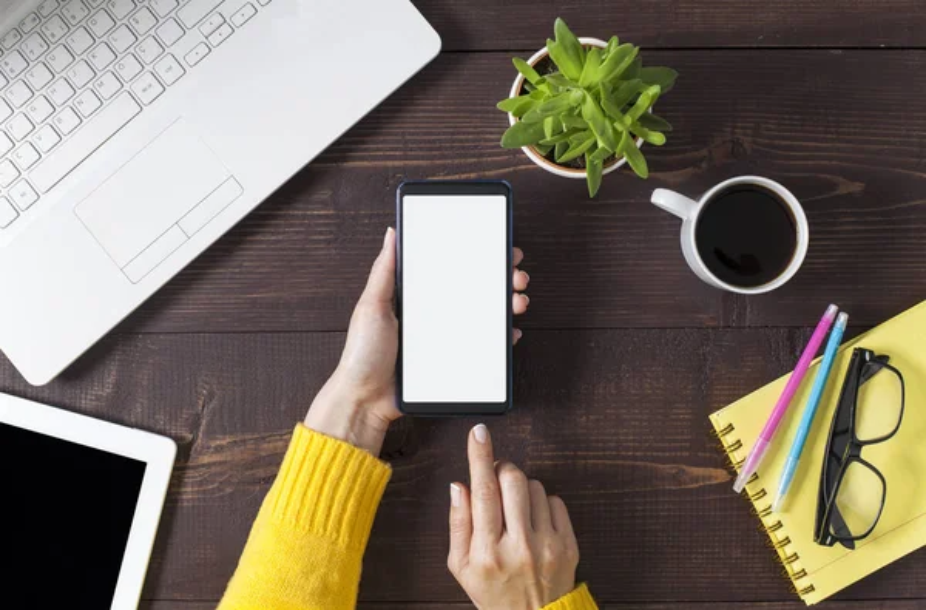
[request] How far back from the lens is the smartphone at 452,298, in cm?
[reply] 86.8cm
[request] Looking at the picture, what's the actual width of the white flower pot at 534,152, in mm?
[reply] 88mm
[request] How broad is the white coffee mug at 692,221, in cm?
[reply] 7.6cm
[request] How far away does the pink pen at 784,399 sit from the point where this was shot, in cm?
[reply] 89.8cm
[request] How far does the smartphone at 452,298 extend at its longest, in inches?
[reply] 6.1in
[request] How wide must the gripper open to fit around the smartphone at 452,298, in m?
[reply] 0.075m
